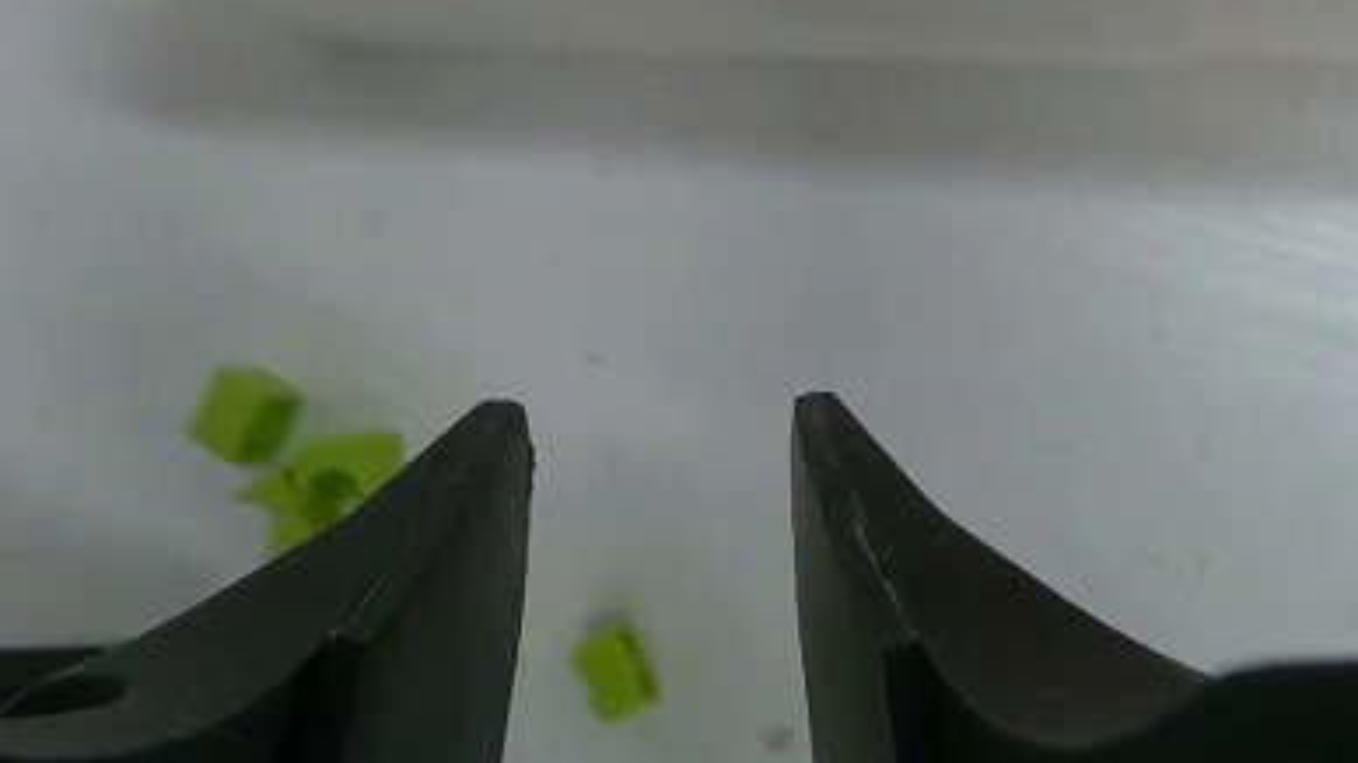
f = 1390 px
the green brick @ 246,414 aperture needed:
1.7 centimetres
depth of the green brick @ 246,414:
27.6 centimetres
